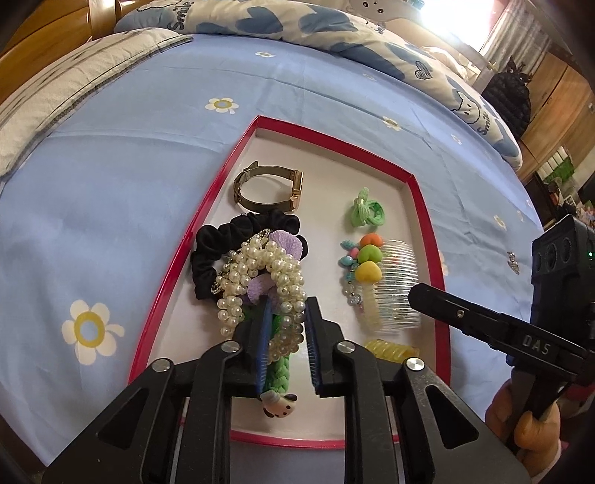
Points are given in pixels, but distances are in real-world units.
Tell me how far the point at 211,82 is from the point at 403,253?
0.38 meters

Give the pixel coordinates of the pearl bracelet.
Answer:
(261, 283)

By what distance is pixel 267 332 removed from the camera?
0.09 m

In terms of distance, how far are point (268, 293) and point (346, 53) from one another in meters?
0.83

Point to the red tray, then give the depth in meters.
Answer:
(179, 271), 0.136 meters

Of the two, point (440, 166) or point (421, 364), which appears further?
point (440, 166)

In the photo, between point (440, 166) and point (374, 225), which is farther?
point (440, 166)

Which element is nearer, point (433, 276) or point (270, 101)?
point (433, 276)

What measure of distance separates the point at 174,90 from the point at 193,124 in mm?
122

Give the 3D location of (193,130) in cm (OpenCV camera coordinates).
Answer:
(-11.0, -13.6, 23.1)

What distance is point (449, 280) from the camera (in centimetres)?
21.8

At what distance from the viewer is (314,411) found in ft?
0.40

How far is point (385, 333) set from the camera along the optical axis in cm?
16.5

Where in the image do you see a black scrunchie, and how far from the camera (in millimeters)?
(221, 250), 145 millimeters

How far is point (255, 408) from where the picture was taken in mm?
114

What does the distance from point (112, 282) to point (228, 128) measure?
0.693ft

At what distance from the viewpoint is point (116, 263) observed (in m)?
0.14

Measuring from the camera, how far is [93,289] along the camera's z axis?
0.389 feet

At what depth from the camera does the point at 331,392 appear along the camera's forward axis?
6.4 centimetres

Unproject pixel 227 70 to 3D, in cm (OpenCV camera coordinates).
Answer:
(-11.5, -33.6, 33.7)
